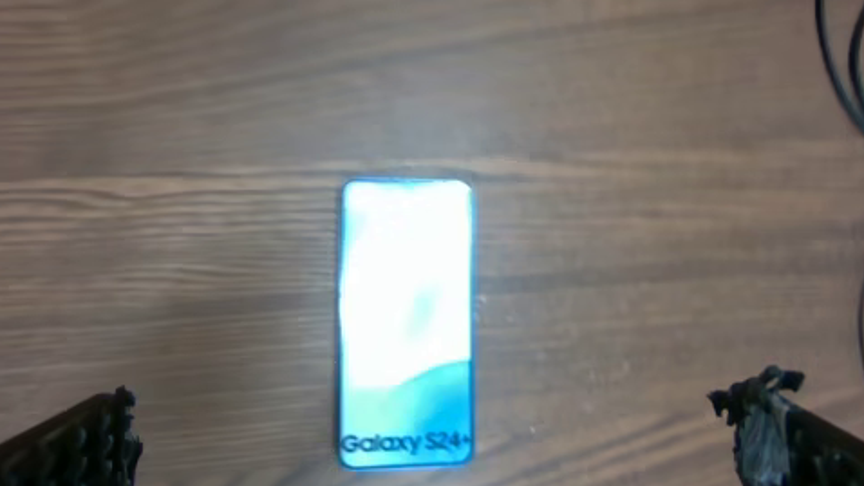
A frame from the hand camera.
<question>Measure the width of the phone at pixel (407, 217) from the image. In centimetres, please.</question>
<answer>7.5 centimetres</answer>
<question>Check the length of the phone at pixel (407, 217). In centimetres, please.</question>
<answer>15.8 centimetres</answer>
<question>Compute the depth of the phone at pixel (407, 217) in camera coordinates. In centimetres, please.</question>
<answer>33.5 centimetres</answer>
